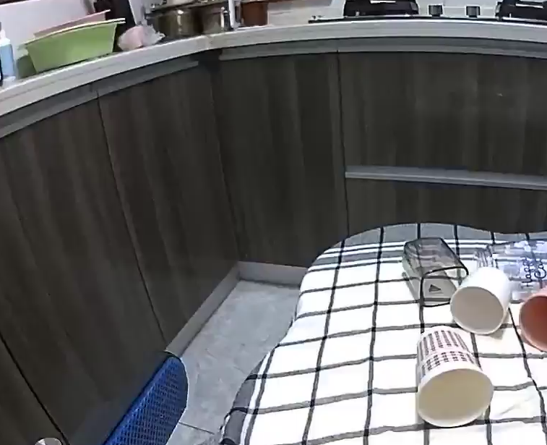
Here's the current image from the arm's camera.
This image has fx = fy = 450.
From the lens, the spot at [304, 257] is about 138 cm away.
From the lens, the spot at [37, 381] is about 73 cm away.
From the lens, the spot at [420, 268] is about 54 cm away.
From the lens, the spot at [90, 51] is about 113 cm away.
